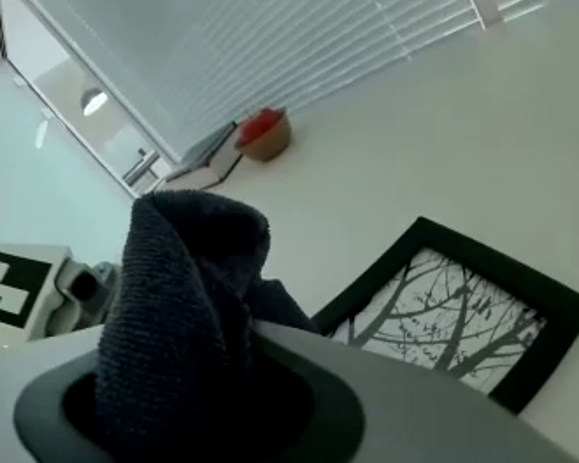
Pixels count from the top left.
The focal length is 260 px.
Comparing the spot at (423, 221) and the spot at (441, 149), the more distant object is the spot at (441, 149).
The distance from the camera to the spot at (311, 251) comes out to 242 mm.
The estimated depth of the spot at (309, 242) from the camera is 251 mm.
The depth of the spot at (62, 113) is 1307 mm.
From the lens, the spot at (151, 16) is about 515 mm away.
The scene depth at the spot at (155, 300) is 58 mm.
